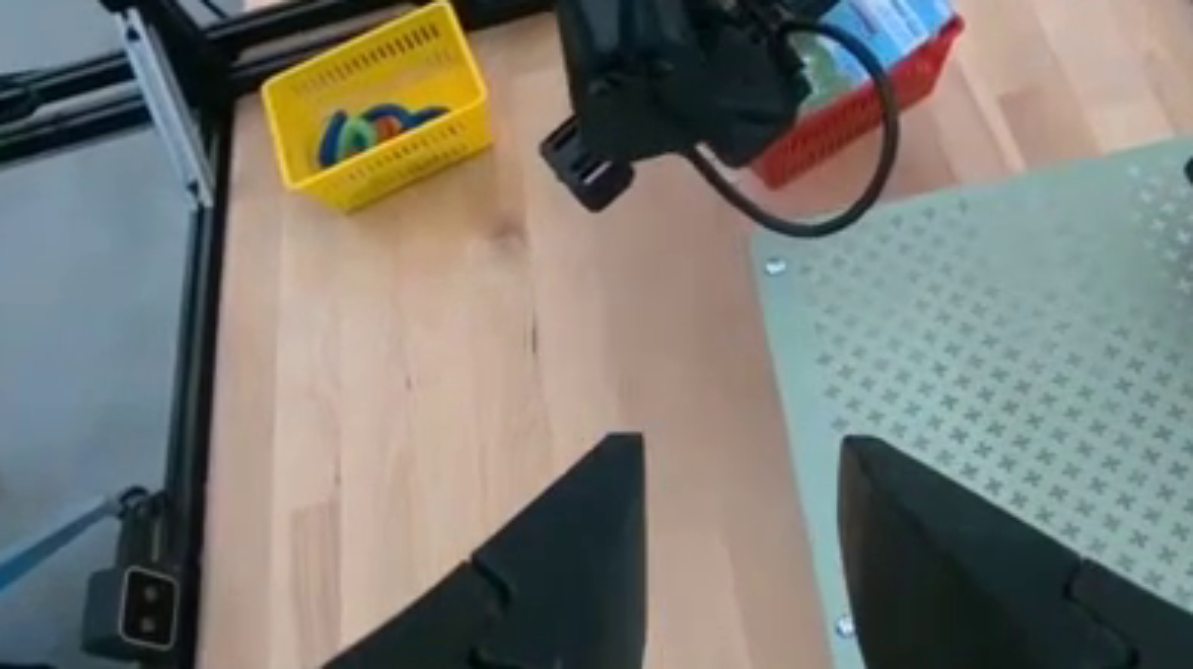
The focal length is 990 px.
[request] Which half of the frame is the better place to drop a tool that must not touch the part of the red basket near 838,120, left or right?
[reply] left
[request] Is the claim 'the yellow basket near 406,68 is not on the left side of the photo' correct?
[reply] no
